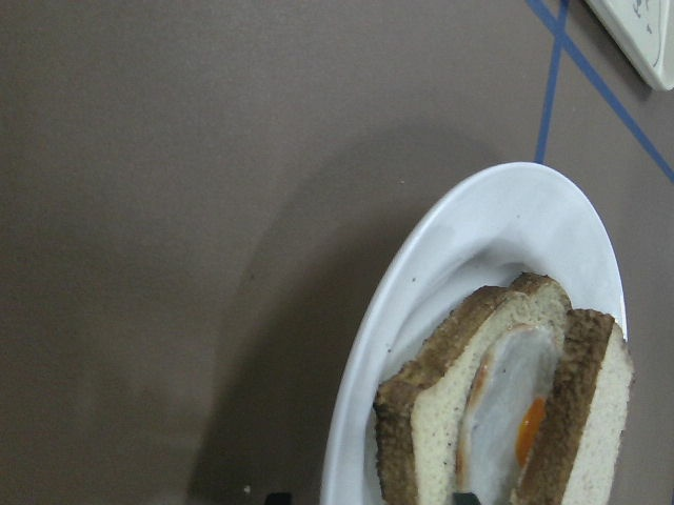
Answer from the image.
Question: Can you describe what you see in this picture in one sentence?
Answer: A white oval dish holding slices of bread and what looks like a fried egg sits on a brownish-grey surface with blue lines crossing near the top right.

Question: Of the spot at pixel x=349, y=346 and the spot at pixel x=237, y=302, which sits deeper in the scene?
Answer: The spot at pixel x=349, y=346 is the more distant one.

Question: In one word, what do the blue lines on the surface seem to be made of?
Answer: Tape

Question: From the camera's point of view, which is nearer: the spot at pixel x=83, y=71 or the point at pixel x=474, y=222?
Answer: The closer one is the spot at pixel x=83, y=71.

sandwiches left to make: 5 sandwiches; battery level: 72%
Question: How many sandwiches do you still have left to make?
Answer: 5 sandwiches

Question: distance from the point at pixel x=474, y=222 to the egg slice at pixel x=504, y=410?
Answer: About 77 millimetres apart.

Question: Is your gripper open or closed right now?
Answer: It looks open, with a gap between the two dark tips at the bottom edge.

